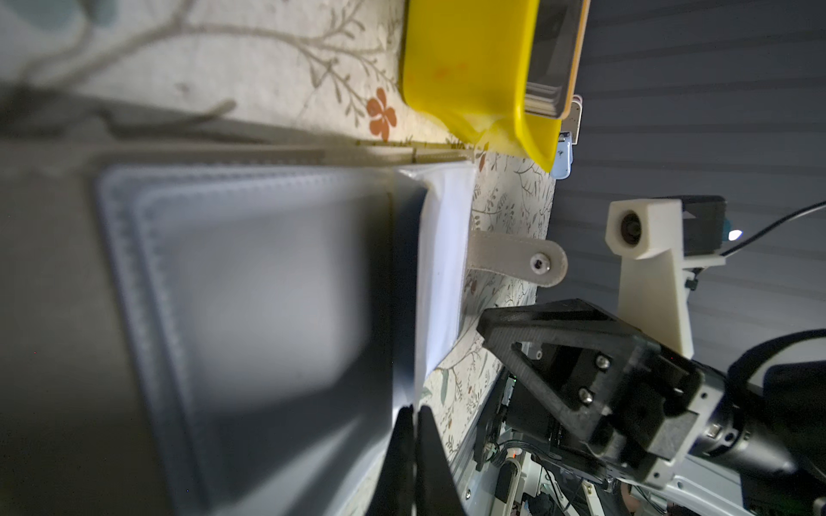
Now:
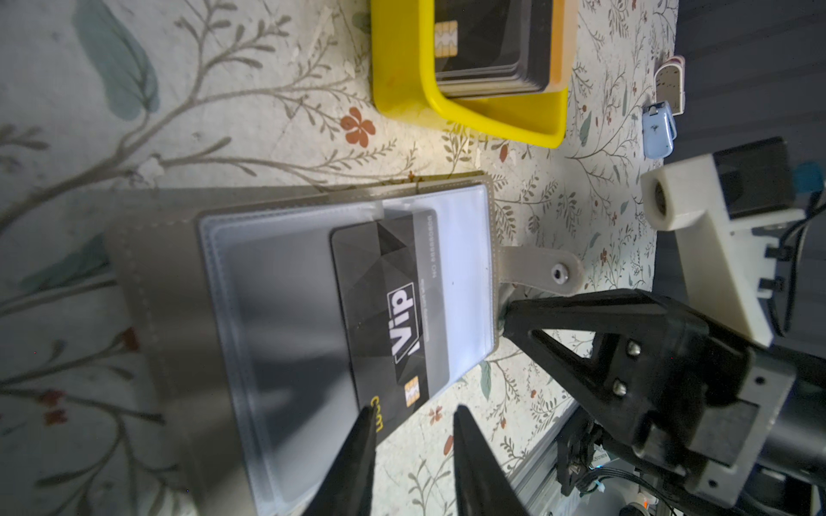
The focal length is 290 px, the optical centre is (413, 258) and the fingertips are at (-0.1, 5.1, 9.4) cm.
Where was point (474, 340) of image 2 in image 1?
[444, 338]
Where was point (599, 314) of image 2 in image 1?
[576, 329]
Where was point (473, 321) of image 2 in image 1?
[446, 317]
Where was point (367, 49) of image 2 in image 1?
[401, 15]
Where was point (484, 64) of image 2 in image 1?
[534, 79]
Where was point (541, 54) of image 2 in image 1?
[567, 82]
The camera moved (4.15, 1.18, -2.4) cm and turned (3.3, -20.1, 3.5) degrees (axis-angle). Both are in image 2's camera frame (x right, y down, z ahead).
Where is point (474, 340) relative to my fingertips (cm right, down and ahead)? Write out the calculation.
Match in image 1: (444, 338)
Lens distortion: small
Without the rotation = (444, 338) rotated by (-3.3, 20.1, -3.5) degrees = (564, 361)
Parallax in x = 564 - 474 = 90 px
Pixels from centre = 564 - 413 = 151 px
Depth = (focal length × move right - pixels from centre × move ahead) / parallax = (290 × 4.15 - 151 × (-2.4)) / 90 = (1203.5 - (-362.4)) / 90 = 1565.9 / 90 = 17.4 cm
Right of the camera ≈ 3.7 cm
Down from the camera ≈ 4.6 cm
From the fingertips = (right, down, depth) - fingertips = (3.7, 4.6, 17.4) - (-0.1, 5.1, 9.4) = (3.8, -0.5, 8.0) cm
Would the fingertips close on that exact spot? no
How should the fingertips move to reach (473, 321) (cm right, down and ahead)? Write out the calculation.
Match in image 1: (446, 317)
Lens distortion: small
Without the rotation = (446, 317) rotated by (-3.3, 20.1, -3.5) degrees = (564, 337)
Parallax in x = 564 - 473 = 91 px
Pixels from centre = 564 - 413 = 151 px
Depth = (focal length × move right - pixels from centre × move ahead) / parallax = (290 × 4.15 - 151 × (-2.4)) / 91 = (1203.5 - (-362.4)) / 91 = 1565.9 / 91 = 17.2 cm
Right of the camera ≈ 3.6 cm
Down from the camera ≈ 3.5 cm
From the fingertips = (right, down, depth) - fingertips = (3.6, 3.5, 17.2) - (-0.1, 5.1, 9.4) = (3.7, -1.6, 7.8) cm
Would the fingertips close on that exact spot? no
